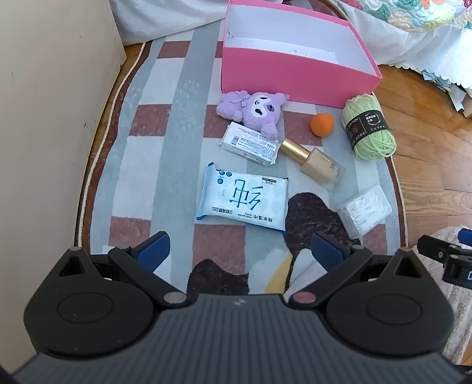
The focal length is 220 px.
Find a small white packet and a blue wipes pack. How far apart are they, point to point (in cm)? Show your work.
Small white packet: at (251, 144), depth ≈ 32.8 cm
Blue wipes pack: at (243, 199), depth ≈ 30.0 cm
Difference across the image ≈ 8.1 cm
Depth difference = 32.8 - 30.0 = 2.8 cm
Total distance = sqrt(difference across the image^2 + depth difference^2) = sqrt(8.1^2 + 2.8^2) = 8.6 cm
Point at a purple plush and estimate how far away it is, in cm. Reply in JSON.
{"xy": [253, 109], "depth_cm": 33.3}
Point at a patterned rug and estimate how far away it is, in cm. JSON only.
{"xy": [165, 141], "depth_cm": 34.1}
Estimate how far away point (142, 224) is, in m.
0.294
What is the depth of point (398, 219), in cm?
33.6
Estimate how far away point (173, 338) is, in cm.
4.4
